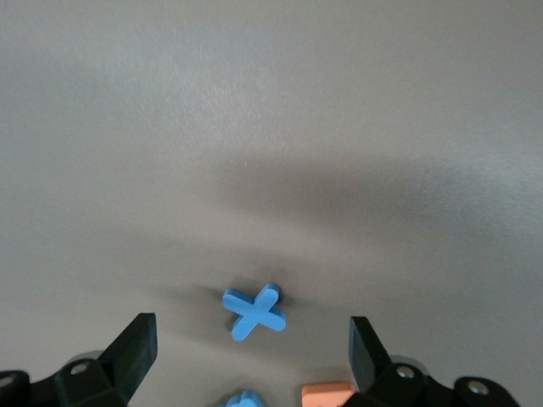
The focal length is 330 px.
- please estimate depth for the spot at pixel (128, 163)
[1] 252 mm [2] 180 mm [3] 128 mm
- 2
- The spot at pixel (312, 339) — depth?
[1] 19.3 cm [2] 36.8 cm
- 1
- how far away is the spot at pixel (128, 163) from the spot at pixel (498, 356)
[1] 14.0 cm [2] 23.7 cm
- 2
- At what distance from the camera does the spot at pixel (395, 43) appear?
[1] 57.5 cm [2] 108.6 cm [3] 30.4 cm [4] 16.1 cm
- 4
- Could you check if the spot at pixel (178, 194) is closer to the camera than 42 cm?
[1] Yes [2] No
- 1
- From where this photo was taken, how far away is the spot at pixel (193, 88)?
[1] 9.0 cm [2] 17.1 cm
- 2
